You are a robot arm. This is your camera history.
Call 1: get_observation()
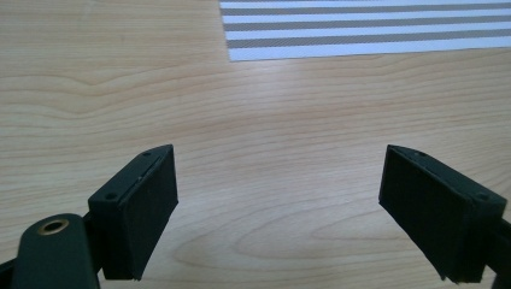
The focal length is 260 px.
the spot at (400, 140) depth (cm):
16.7
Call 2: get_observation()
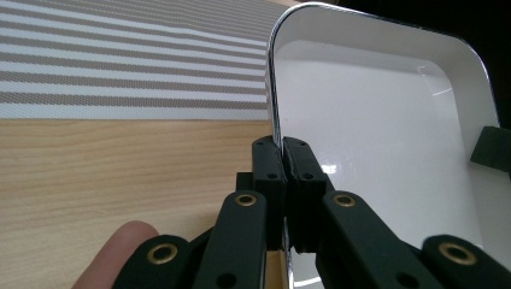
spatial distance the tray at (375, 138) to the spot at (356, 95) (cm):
3.1
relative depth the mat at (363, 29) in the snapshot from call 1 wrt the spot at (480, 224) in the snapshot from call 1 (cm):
17.0
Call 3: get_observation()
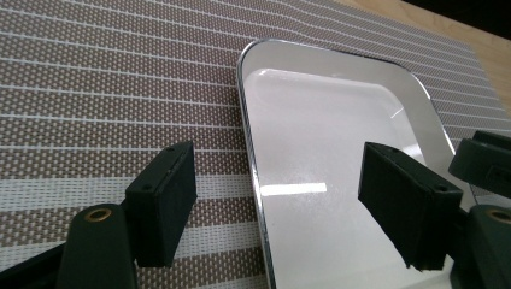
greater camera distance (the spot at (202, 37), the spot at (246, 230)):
spot at (202, 37)
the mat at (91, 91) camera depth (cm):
11.3
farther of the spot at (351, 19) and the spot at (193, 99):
spot at (351, 19)
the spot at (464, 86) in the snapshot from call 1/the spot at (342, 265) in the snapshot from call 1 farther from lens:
spot at (464, 86) in the snapshot from call 1
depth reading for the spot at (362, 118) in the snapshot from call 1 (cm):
17.4
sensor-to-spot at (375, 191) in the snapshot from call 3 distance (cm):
9.3
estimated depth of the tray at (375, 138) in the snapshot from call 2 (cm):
17.2
